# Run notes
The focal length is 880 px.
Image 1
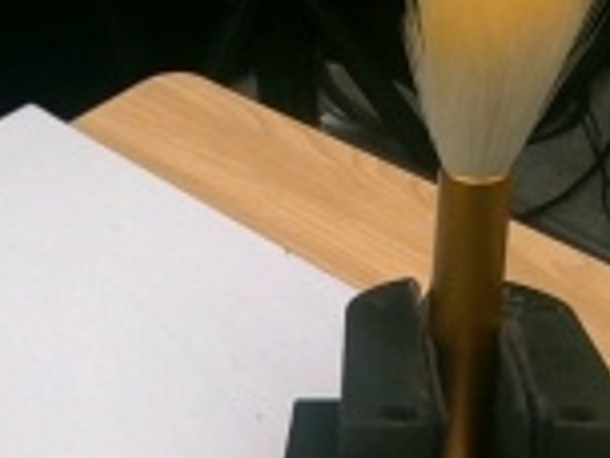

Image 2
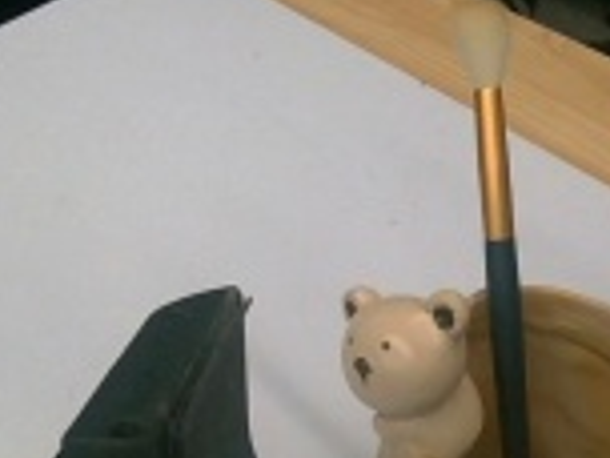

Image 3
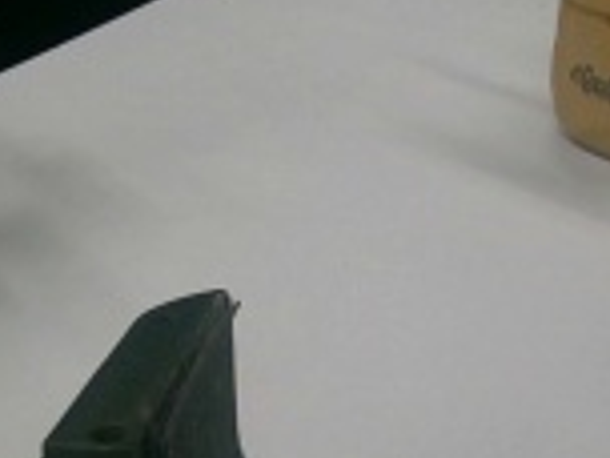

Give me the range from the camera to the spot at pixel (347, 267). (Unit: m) approximately 0.3m
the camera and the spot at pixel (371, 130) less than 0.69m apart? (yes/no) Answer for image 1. no
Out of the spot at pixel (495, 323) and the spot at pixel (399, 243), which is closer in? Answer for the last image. the spot at pixel (495, 323)
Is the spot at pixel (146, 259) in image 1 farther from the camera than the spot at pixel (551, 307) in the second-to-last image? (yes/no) yes
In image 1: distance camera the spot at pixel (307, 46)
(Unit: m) approximately 1.5m
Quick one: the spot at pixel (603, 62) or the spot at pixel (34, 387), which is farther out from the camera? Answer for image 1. the spot at pixel (603, 62)
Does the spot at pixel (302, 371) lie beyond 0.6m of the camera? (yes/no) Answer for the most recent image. no
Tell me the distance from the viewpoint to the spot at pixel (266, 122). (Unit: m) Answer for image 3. approximately 0.4m
